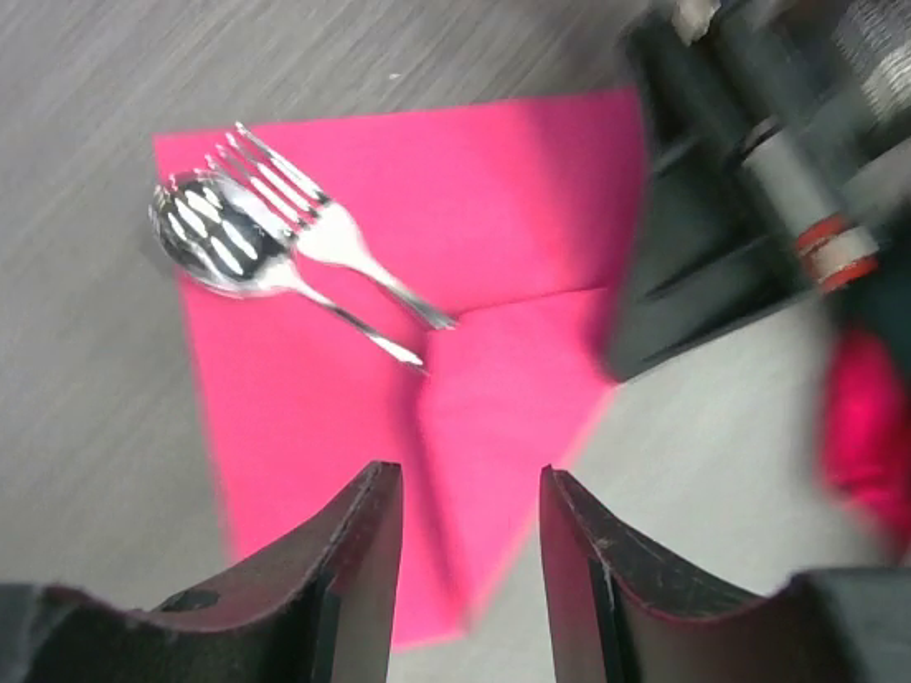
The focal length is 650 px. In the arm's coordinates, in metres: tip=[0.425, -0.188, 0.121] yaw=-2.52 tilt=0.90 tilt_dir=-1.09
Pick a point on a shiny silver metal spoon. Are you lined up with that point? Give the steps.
Shiny silver metal spoon: pixel (212, 223)
Spot straight below the gripper: (425, 450)
Error right in the picture ≈ -0.075 m
Error up in the picture ≈ 0.079 m
Picture right, in the arm's axes = (cos(yaw), sin(yaw)) = (cos(-2.52), sin(-2.52)) = (-0.813, -0.582)
Picture up, in the arm's axes = (-sin(yaw), cos(yaw)) = (0.582, -0.813)
Move = error right × picture right + error up × picture up = -0.075 × (-0.813, -0.582) + 0.079 × (0.582, -0.813) = (0.107, -0.021) m
New position = tip + move = (0.425, -0.188) + (0.107, -0.021) = (0.532, -0.209) m
Distance to move = √(0.107² + (-0.021)²) = 0.109 m
Lined up (within 0.02 m)? 0.109 ≥ 0.02, so no
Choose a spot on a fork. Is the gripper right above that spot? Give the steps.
Fork: pixel (329, 238)
Spot straight below the gripper: (425, 450)
Error right in the picture ≈ -0.037 m
Error up in the picture ≈ 0.081 m
Picture right, in the arm's axes = (cos(yaw), sin(yaw)) = (cos(-2.52), sin(-2.52)) = (-0.813, -0.582)
Picture up, in the arm's axes = (-sin(yaw), cos(yaw)) = (0.582, -0.813)
Move = error right × picture right + error up × picture up = -0.037 × (-0.813, -0.582) + 0.081 × (0.582, -0.813) = (0.077, -0.044) m
New position = tip + move = (0.425, -0.188) + (0.077, -0.044) = (0.502, -0.232) m
Distance to move = √(0.077² + (-0.044)²) = 0.089 m
Lined up (within 0.02 m)? 0.089 ≥ 0.02, so no
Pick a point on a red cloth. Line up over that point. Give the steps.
Red cloth: pixel (494, 205)
Spot straight below the gripper: (425, 450)
Error right in the picture ≈ 0.026 m
Error up in the picture ≈ 0.097 m
Picture right, in the arm's axes = (cos(yaw), sin(yaw)) = (cos(-2.52), sin(-2.52)) = (-0.813, -0.582)
Picture up, in the arm's axes = (-sin(yaw), cos(yaw)) = (0.582, -0.813)
Move = error right × picture right + error up × picture up = 0.026 × (-0.813, -0.582) + 0.097 × (0.582, -0.813) = (0.035, -0.094) m
New position = tip + move = (0.425, -0.188) + (0.035, -0.094) = (0.460, -0.282) m
Distance to move = √(0.035² + (-0.094)²) = 0.100 m
Already lined up (within 0.02 m)? 0.100 ≥ 0.02, so no
